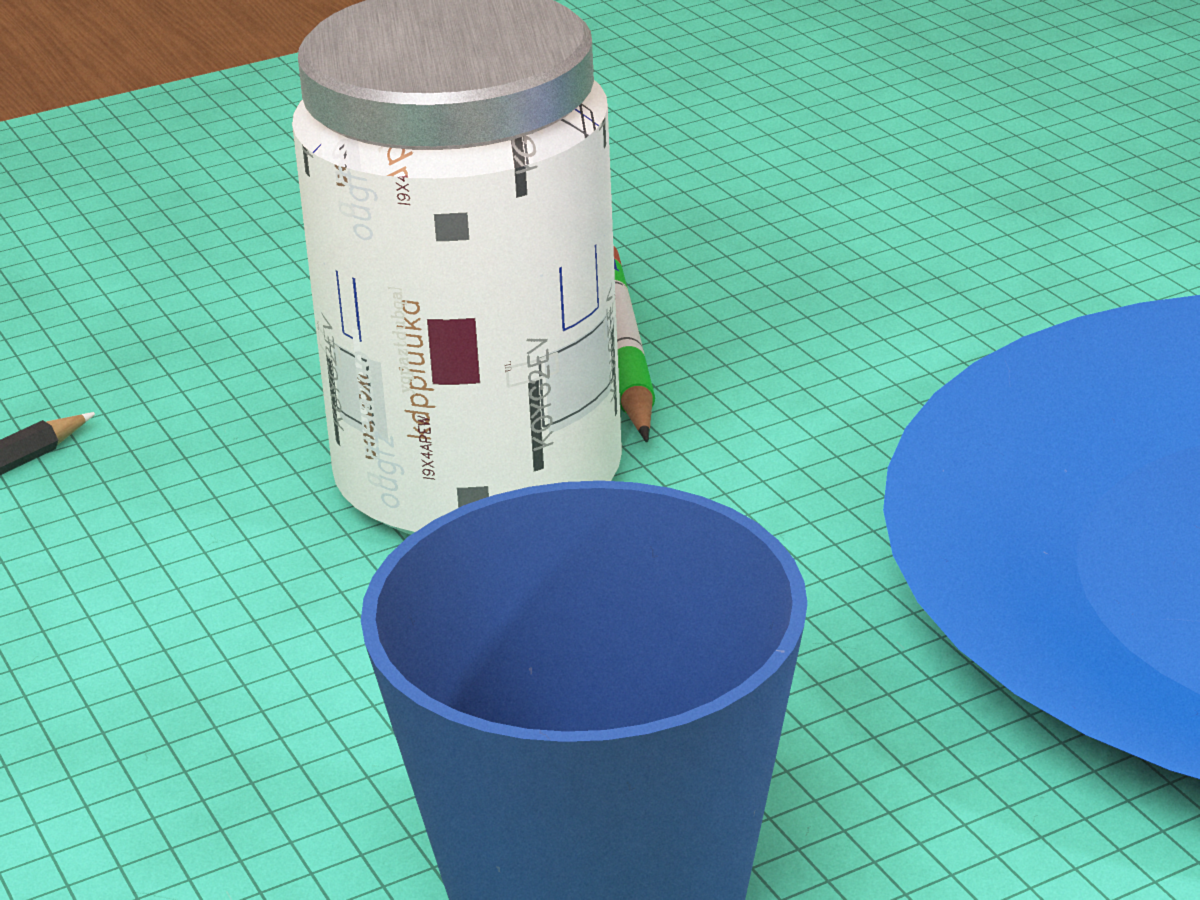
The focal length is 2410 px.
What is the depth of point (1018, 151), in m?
0.844
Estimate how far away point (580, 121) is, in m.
0.604
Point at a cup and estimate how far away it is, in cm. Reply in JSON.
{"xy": [588, 655], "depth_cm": 53.6}
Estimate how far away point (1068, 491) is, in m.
0.647
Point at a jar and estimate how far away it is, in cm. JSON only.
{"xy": [459, 251], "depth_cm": 59.7}
